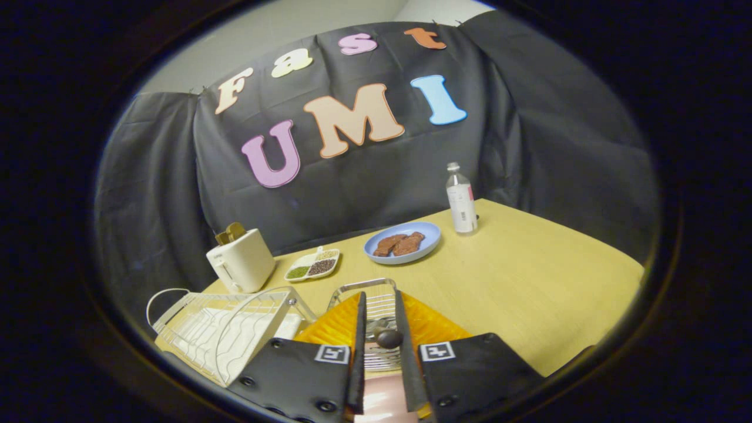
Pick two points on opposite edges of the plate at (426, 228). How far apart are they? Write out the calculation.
Physical span ≈ 20.1 cm
Edges: (366, 254), (440, 233)
Span in the image = √((440 − 366)² + (254 − 233)²) = 77 px
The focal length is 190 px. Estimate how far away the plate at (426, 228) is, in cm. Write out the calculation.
Distance = focal length × physical span ÷ span in the image = 190 × 20.1 ÷ 77 = 49.6 cm
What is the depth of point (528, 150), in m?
0.654
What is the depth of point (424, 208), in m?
0.774
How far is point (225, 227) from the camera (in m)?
0.822
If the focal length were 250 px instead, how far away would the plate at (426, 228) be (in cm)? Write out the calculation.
Distance = focal length × physical span ÷ span in the image = 250 × 20.1 ÷ 77 = 65.3 cm
